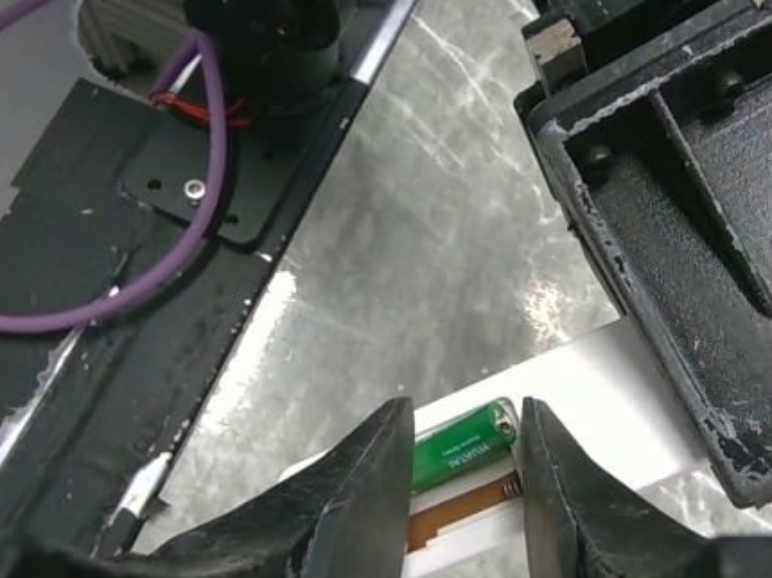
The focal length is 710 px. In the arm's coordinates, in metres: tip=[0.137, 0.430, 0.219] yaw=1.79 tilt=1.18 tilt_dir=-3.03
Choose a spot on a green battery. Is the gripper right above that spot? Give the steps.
Green battery: at (478, 438)
Going straight down, the gripper lands at: (456, 425)
Error right in the image ≈ 0.005 m
Error up in the image ≈ -0.003 m
Image right, in the arm's axes = (cos(yaw), sin(yaw)) = (cos(1.79), sin(1.79)) = (-0.217, 0.976)
Image up, in the arm's axes = (-sin(yaw), cos(yaw)) = (-0.976, -0.217)
Move = error right × image right + error up × image up = 0.005 × (-0.217, 0.976) + (-0.003) × (-0.976, -0.217) = (0.002, 0.006) m
Goal = tip + move = (0.137, 0.430) + (0.002, 0.006) = (0.139, 0.436) m
Length of the move = √(0.002² + 0.006²) = 0.006 m
Lined up (within 0.02 m)? 0.006 < 0.02, so yes
